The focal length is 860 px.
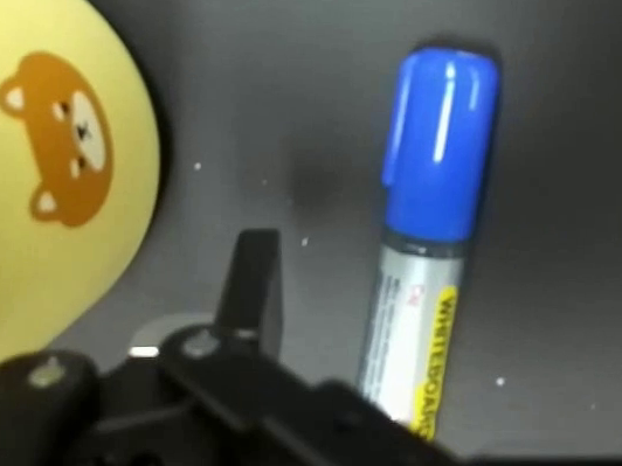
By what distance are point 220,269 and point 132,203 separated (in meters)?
0.031

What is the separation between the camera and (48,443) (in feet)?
0.324

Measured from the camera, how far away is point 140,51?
0.188m

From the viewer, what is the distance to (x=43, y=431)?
0.329ft

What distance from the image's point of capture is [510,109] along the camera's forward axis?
0.174m

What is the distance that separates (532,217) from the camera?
0.590 ft

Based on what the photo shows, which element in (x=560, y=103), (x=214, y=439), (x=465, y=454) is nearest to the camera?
(x=214, y=439)

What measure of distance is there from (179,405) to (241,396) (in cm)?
1.4

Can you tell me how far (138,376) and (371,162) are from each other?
0.267ft

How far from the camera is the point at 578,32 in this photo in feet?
0.548

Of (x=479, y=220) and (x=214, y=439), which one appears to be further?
(x=479, y=220)

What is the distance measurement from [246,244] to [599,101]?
7.8cm

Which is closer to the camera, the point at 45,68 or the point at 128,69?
the point at 45,68

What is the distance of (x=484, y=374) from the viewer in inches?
7.59

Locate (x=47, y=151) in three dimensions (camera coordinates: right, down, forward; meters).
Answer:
(-0.043, -0.013, 0.141)

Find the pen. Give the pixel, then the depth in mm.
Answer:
(433, 146), 167 mm

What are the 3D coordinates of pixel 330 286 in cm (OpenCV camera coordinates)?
(0.5, 1.2, 19.5)

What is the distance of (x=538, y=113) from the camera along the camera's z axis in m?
0.173
